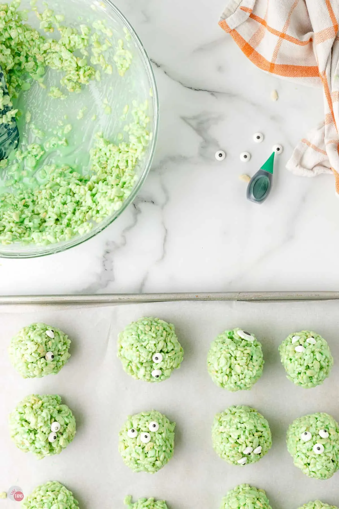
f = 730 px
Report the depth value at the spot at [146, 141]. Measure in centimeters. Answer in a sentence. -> Relative to the camera, the spot at [146, 141] sits at a depth of 67.4 cm.
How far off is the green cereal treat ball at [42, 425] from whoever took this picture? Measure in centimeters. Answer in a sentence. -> The distance from the camera to the green cereal treat ball at [42, 425] is 67.4 cm.
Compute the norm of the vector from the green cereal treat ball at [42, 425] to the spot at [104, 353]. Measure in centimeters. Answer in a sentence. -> The real-world distance between the green cereal treat ball at [42, 425] and the spot at [104, 353] is approximately 9.0 cm.
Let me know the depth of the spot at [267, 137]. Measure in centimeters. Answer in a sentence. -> The spot at [267, 137] has a depth from the camera of 72.6 cm.
